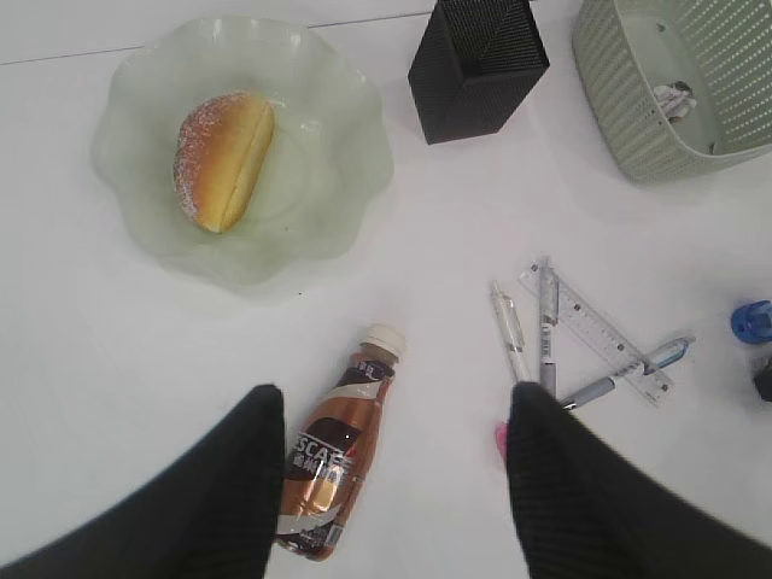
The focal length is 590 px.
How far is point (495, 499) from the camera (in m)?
0.47
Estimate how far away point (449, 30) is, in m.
0.49
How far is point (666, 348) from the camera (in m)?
0.53
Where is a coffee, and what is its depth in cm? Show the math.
Pixel: (337, 445)
Edges: (291, 551), (386, 329)
Span in pixels = sqrt((386 - 291)^2 + (551 - 329)^2) = 241 px
Physical span ≈ 16.3 cm
Depth = focal length * physical span / span in pixels = 590 * 16.3 / 241 = 39.9 cm
